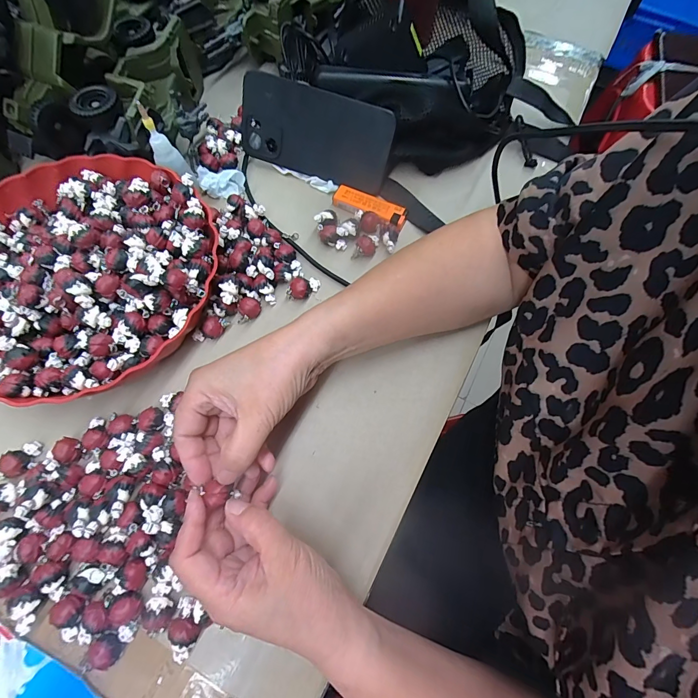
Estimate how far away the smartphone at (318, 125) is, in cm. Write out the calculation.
Edge pixels: (242, 110), (389, 154)
Real size across the line of sight ~ 16.0 cm
Apparent size = sqrt((389 - 242)**2 + (154 - 110)**2) = 153 px
Focal length ~ 360 px
Depth = focal length * real size / apparent size = 360 * 16.0 / 153 = 37.6 cm
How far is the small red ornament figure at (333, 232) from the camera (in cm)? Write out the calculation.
Edge pixels: (313, 219), (359, 219)
Real size across the line of sight ~ 4.6 cm
Apparent size = 359 - 313 = 46 px
Depth = focal length * real size / apparent size = 360 * 4.6 / 46 = 36.0 cm
